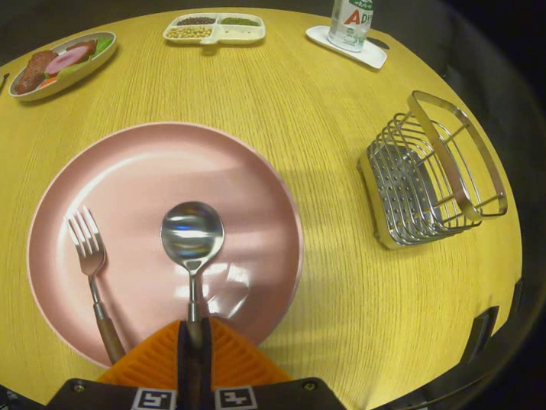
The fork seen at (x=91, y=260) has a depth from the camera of 13.2 cm.
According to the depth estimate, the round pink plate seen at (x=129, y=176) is 16.6 cm from the camera.
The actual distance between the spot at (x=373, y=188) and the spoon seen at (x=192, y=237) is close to 14.8 cm.
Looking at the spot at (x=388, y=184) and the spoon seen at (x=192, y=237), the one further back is the spot at (x=388, y=184).
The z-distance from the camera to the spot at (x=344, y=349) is 15.4 cm.
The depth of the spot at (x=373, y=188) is 19.6 cm.
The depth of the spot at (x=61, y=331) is 9.2 cm.
